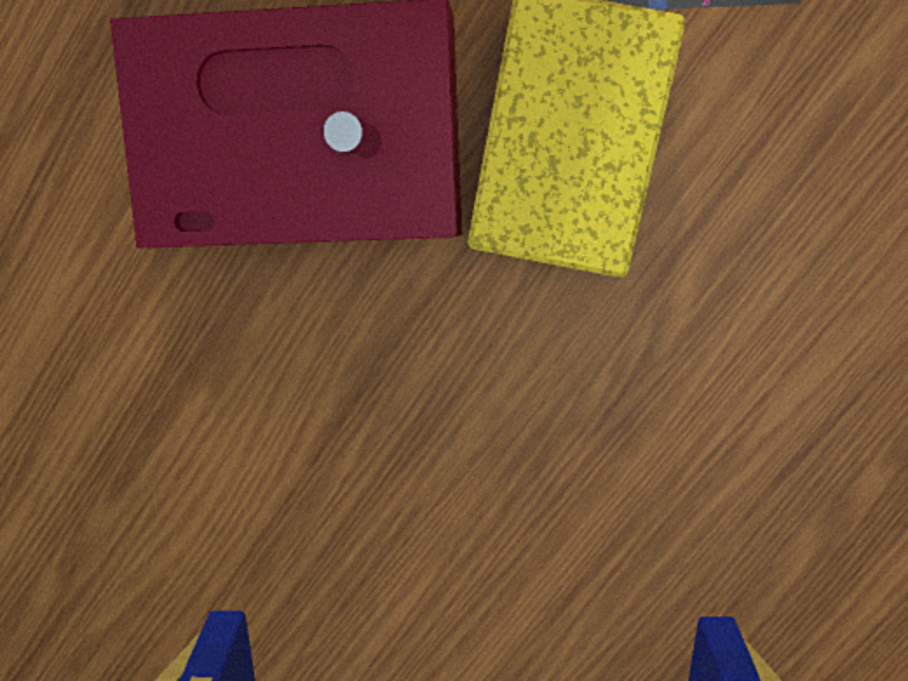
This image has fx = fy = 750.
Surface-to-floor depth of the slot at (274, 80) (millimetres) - 4 millimetres
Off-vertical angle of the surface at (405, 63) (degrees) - 90°
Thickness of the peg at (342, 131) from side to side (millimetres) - 13 millimetres
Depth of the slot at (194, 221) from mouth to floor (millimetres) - 5 millimetres
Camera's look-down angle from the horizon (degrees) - 79°
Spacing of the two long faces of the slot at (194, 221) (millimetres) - 8 millimetres
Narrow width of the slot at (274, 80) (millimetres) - 24 millimetres
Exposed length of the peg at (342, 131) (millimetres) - 36 millimetres
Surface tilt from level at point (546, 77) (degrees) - 0°
